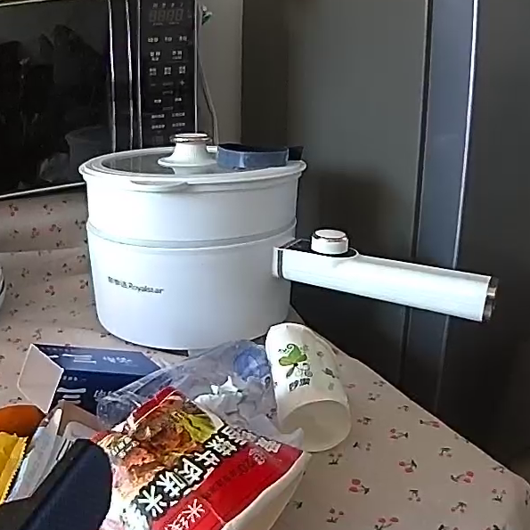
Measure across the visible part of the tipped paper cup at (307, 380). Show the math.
Actual size ≈ 10.1 cm
Endpoints: (296, 324), (321, 452)
Apparent size = √((321 − 296)² + (452 − 324)²) = 130 px
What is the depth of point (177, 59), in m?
0.631
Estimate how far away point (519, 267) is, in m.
0.616
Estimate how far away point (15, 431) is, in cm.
33.1
